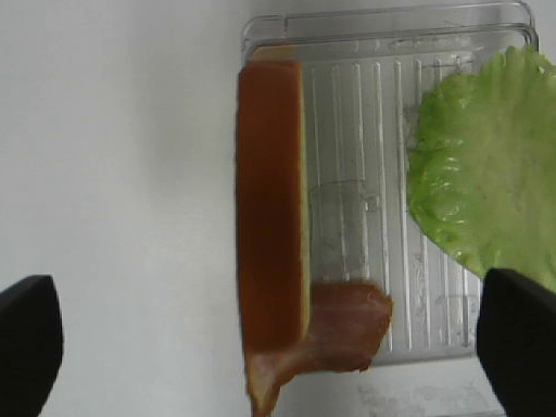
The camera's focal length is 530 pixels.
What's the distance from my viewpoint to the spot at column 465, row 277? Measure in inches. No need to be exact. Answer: ~12 inches
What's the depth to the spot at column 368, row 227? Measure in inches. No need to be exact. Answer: ~12 inches
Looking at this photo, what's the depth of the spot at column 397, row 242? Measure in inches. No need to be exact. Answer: ~12 inches
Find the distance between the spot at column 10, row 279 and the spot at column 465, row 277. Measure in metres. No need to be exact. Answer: ~0.25 metres
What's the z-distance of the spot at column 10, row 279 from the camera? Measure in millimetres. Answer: ~287 millimetres
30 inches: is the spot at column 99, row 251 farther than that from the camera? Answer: no
